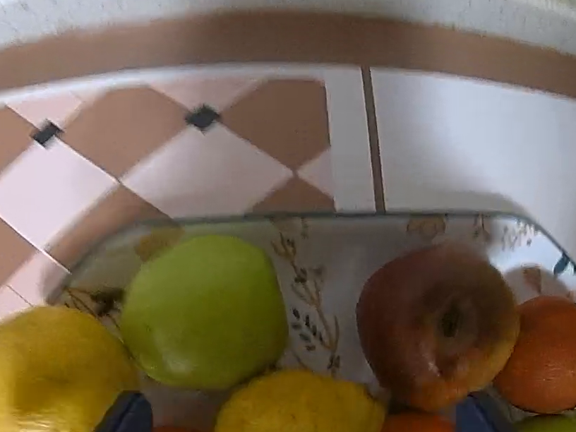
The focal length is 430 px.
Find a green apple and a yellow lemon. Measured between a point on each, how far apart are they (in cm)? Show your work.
Green apple: pixel (201, 322), depth ~ 13.4 cm
Yellow lemon: pixel (52, 369), depth ~ 11.2 cm
Offset in the image plane ~ 4.5 cm
Depth offset = 13.4 - 11.2 = 2.2 cm
Total distance = sqrt(offset in the image plane**2 + depth offset**2) = sqrt(4.5**2 + 2.2**2) = 5.0 cm
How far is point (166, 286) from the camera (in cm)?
13.6
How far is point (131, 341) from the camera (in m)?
0.14
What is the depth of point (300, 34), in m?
0.20
